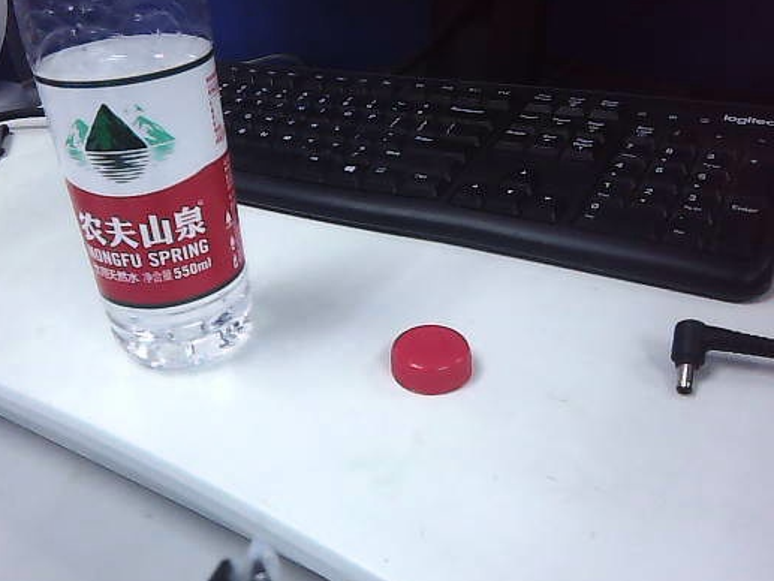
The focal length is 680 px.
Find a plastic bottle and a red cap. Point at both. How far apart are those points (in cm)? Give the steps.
Plastic bottle: pixel (113, 15), depth ≈ 21.4 cm
Red cap: pixel (430, 355), depth ≈ 26.7 cm
Offset across the image ≈ 15.6 cm
Depth offset = 26.7 - 21.4 = 5.3 cm
Distance = sqrt(offset across the image^2 + depth offset^2) = sqrt(15.6^2 + 5.3^2) = 16.5 cm
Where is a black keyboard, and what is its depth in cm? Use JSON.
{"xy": [648, 190], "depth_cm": 32.9}
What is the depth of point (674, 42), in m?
0.472
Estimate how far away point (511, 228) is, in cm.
33.6
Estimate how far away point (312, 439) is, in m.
0.252
